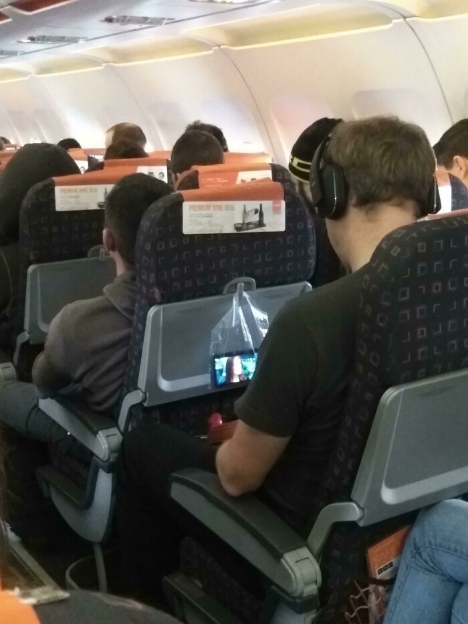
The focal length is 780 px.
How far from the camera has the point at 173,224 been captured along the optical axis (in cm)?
210

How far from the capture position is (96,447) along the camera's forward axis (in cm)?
229

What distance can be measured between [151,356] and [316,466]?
24.4 inches

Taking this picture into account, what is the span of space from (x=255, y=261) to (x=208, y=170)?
22.9 inches

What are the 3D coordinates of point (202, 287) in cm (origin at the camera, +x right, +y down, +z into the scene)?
(-9, -7, 220)

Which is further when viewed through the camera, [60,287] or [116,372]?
[60,287]

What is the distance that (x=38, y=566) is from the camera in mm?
2846

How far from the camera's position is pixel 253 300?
7.58ft

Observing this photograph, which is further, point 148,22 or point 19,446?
point 148,22

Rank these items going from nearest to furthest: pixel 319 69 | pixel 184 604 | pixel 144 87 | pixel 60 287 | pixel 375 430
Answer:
pixel 375 430, pixel 184 604, pixel 60 287, pixel 319 69, pixel 144 87

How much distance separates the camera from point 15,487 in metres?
2.96

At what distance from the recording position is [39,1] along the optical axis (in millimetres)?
4953

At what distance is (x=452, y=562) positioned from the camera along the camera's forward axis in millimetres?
1573

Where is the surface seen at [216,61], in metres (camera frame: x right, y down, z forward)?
(-0.18, -2.50, 7.78)

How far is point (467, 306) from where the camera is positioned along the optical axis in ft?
5.27

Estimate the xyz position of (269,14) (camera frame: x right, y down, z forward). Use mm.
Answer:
(270, -2247, 5891)

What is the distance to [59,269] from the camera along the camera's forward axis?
2.84 metres

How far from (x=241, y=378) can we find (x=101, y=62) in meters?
7.98

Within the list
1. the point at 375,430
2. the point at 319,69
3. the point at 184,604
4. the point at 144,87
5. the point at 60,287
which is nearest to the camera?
the point at 375,430

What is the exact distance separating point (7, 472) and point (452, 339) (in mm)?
1953

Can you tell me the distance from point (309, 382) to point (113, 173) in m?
1.60

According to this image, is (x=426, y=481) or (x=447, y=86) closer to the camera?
(x=426, y=481)

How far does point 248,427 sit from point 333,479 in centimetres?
21
